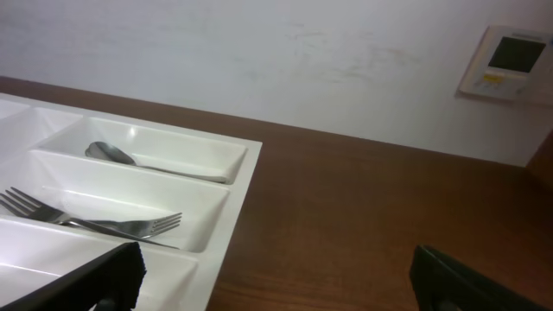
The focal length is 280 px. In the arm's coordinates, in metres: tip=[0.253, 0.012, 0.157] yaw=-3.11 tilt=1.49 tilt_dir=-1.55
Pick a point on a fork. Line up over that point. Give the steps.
Fork: at (28, 207)
Spot straight below the gripper: below the image
Error right in the image: about -0.243 m
Error up in the image: about 0.164 m
Image right, in the arm's axes = (cos(yaw), sin(yaw)) = (cos(-3.11), sin(-3.11)) = (-1.000, -0.032)
Image up, in the arm's axes = (-sin(yaw), cos(yaw)) = (0.032, -1.000)
Move = error right * image right + error up * image up = -0.243 * (-1.000, -0.032) + 0.164 * (0.032, -1.000) = (0.248, -0.156) m
New position = tip + move = (0.253, 0.012) + (0.248, -0.156) = (0.501, -0.144) m
Length of the move = sqrt(0.248^2 + (-0.156)^2) = 0.293 m
Lined up already (within 0.02 m)? 0.293 >= 0.02, so no
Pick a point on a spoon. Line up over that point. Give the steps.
Spoon: at (104, 151)
Spot straight below the gripper: below the image
Error right in the image: about -0.222 m
Error up in the image: about 0.280 m
Image right, in the arm's axes = (cos(yaw), sin(yaw)) = (cos(-3.11), sin(-3.11)) = (-1.000, -0.032)
Image up, in the arm's axes = (-sin(yaw), cos(yaw)) = (0.032, -1.000)
Move = error right * image right + error up * image up = -0.222 * (-1.000, -0.032) + 0.280 * (0.032, -1.000) = (0.231, -0.273) m
New position = tip + move = (0.253, 0.012) + (0.231, -0.273) = (0.484, -0.261) m
Length of the move = sqrt(0.231^2 + (-0.273)^2) = 0.358 m
Lined up already (within 0.02 m)? 0.358 >= 0.02, so no
